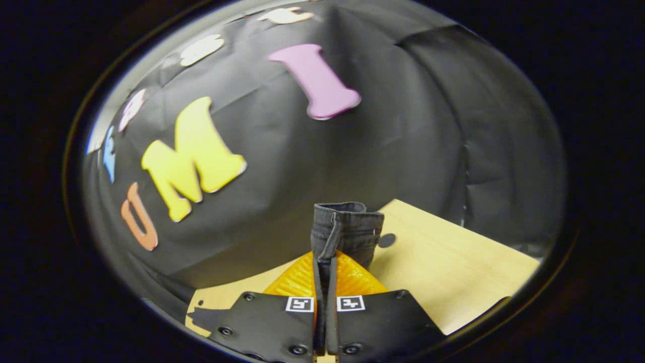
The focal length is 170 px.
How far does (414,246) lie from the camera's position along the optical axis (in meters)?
0.299

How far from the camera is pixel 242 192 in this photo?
38.1 centimetres

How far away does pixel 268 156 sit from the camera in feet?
1.225

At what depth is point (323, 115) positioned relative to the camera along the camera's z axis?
0.376 m

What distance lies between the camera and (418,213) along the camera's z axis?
1.304 feet

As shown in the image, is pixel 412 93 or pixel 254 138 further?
pixel 412 93

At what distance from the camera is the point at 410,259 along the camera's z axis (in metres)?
0.272

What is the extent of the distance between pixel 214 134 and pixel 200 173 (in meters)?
0.125

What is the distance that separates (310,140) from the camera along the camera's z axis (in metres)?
0.389

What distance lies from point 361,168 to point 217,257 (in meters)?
0.579

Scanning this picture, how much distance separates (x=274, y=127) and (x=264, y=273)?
53.3cm

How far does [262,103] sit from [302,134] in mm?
148

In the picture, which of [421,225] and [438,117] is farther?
[438,117]

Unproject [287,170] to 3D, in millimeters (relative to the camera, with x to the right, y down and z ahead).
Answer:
(-88, -44, 392)

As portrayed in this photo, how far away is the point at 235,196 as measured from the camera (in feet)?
1.248

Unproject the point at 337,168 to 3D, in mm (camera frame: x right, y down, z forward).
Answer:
(39, -54, 434)

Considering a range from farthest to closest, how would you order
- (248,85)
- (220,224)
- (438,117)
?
(438,117)
(220,224)
(248,85)
